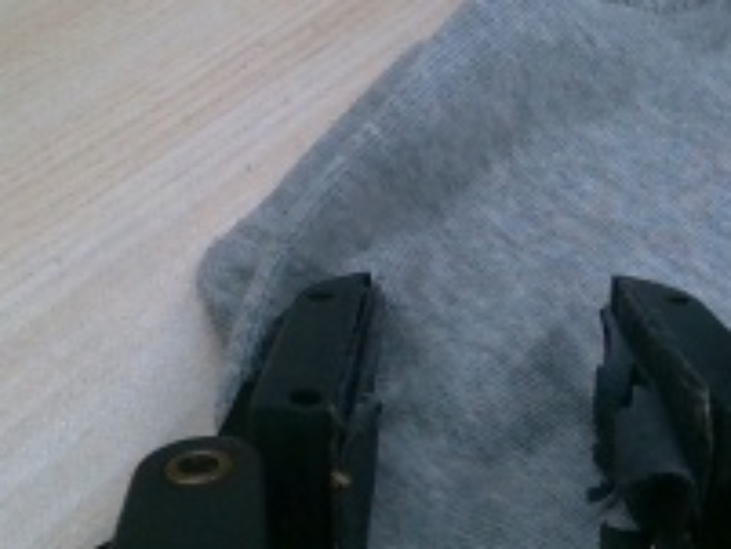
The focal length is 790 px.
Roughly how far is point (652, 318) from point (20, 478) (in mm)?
87

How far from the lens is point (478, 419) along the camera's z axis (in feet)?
0.321

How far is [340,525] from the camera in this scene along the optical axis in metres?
0.070

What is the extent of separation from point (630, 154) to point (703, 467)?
0.069 metres

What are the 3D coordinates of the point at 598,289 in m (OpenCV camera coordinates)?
(0.033, 0.002, 0.109)

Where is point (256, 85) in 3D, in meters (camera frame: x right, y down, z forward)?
(-0.019, -0.034, 0.147)

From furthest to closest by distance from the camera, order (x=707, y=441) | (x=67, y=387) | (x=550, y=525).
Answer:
(x=67, y=387)
(x=550, y=525)
(x=707, y=441)

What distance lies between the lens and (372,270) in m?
0.105

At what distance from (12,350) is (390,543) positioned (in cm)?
6.5

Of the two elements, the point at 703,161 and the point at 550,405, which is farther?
the point at 703,161

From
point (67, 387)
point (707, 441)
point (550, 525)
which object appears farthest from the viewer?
point (67, 387)

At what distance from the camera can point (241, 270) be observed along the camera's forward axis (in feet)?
0.357

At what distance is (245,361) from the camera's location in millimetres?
99

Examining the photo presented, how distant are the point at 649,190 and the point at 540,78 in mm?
25

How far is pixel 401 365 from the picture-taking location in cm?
10.1

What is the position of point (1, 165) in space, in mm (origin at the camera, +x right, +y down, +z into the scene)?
(-60, -18, 136)

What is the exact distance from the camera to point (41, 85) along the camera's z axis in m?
0.145

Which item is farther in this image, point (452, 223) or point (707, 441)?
point (452, 223)

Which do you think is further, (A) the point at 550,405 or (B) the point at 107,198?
(B) the point at 107,198

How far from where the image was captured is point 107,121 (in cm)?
14.2

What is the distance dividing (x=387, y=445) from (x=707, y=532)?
41mm

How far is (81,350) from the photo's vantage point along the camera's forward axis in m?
0.121

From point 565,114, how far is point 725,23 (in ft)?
0.170
